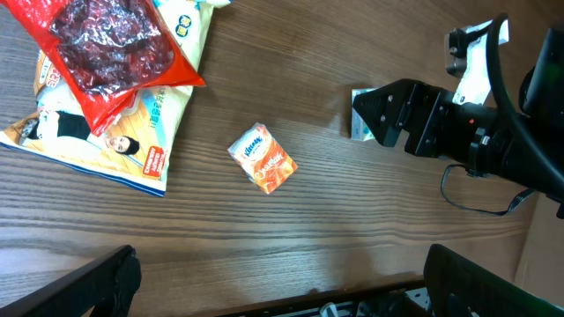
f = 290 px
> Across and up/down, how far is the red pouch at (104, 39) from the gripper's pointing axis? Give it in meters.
0.139 m to the left, 0.059 m up
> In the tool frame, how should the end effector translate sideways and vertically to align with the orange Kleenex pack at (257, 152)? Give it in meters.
0.028 m to the left, 0.066 m down
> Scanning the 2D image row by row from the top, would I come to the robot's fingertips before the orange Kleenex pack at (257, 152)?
no
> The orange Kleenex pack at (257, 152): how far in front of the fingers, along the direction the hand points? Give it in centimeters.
22.9 cm
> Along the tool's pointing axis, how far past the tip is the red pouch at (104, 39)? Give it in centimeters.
17.0 cm
